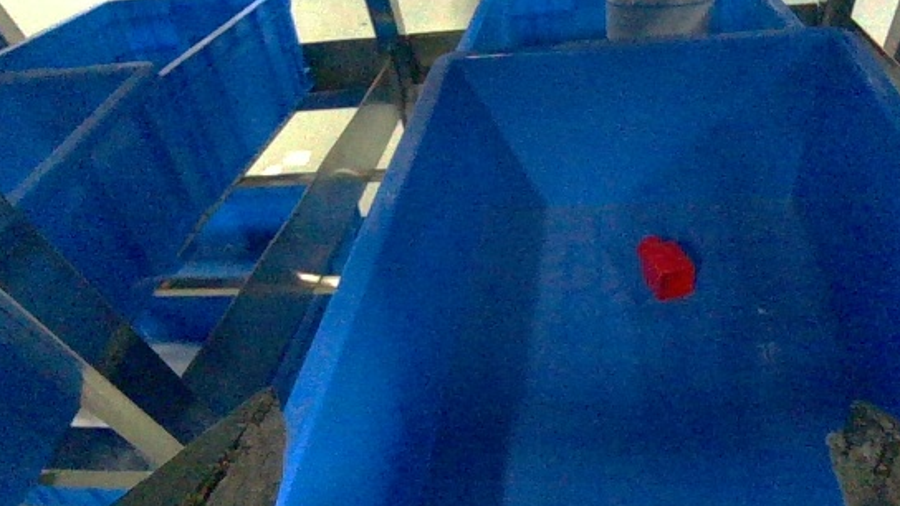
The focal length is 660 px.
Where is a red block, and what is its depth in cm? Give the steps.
Location: (667, 268)
Edges: (660, 237), (677, 299)
Size in the image = √((677 - 660)² + (299 - 237)²) = 64 px
Physical size ≈ 6.0 cm
Distance from the camera = focal length · physical size / size in the image = 660 · 6.0 / 64 = 61.9 cm
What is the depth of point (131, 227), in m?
0.626
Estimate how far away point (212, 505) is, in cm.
7.6
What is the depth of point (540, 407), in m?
0.514
